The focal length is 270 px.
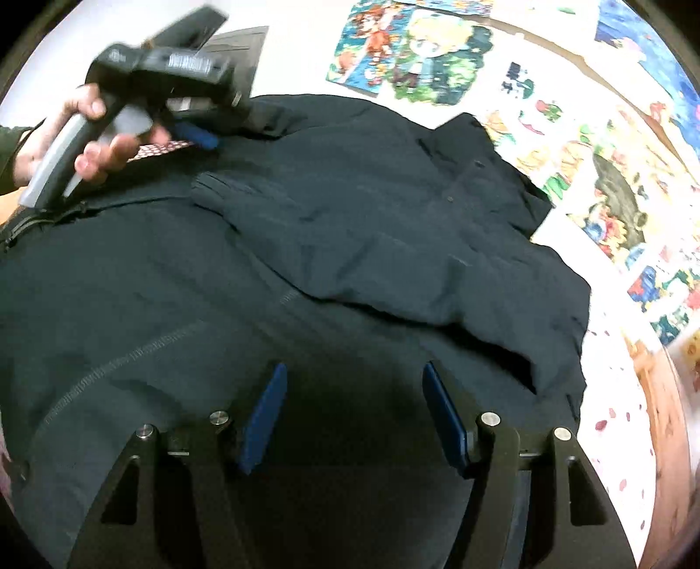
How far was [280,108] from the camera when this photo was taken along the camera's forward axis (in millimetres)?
294

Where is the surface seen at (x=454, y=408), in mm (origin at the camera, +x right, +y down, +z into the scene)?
(34, 38, 79)

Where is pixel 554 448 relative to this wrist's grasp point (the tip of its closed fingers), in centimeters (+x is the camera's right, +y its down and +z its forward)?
(5.9, 0.9, -7.7)

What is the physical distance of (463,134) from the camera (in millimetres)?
360

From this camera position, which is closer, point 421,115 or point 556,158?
point 556,158

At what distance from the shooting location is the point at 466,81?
465mm

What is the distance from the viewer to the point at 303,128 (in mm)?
307

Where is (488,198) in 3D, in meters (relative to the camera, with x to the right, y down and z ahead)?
(0.205, -0.145, 0.351)

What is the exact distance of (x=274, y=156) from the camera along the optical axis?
263mm

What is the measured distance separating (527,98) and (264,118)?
1.919ft

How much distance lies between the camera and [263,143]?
27.5 cm

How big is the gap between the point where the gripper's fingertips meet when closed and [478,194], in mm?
345

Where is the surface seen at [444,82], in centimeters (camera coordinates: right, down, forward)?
(23.7, -54.0, 50.0)

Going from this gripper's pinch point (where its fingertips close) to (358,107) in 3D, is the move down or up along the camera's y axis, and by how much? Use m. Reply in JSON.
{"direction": "up", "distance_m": 0.323}

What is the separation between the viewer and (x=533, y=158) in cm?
47.3

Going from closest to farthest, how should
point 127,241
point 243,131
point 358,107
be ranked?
point 127,241 < point 243,131 < point 358,107

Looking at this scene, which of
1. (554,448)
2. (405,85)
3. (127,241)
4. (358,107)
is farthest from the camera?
(405,85)

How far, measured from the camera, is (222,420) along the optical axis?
0.07 metres

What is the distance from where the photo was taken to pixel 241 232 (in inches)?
7.53

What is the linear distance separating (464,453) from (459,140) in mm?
447

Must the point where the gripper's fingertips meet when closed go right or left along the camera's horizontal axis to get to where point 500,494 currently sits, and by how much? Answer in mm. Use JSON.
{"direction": "right", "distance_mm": 34}

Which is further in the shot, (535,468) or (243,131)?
(243,131)

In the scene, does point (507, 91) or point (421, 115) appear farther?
point (421, 115)

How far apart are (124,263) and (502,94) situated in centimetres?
74.9

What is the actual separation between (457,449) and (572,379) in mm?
215

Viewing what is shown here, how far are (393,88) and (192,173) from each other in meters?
0.65

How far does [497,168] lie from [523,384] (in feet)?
1.15
